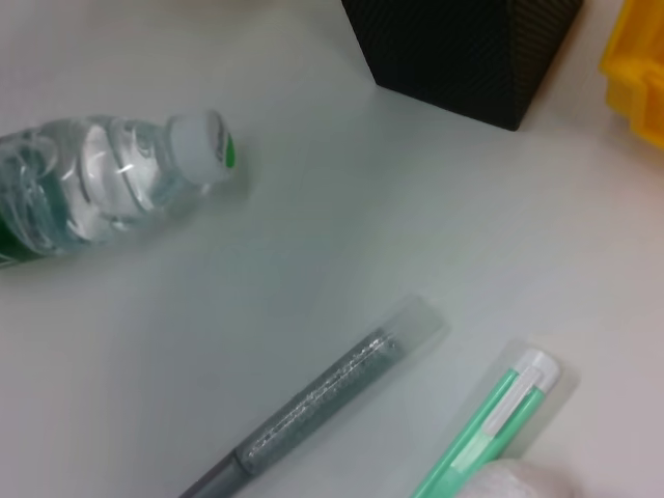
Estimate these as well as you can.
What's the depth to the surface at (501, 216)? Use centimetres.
about 25.9 cm

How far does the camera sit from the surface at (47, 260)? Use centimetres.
about 32.2 cm

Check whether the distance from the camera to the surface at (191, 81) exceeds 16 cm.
yes

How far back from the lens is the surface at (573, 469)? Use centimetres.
about 22.3 cm

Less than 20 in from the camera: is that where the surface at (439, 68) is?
yes

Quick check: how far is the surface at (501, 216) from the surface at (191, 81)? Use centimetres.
about 17.7 cm

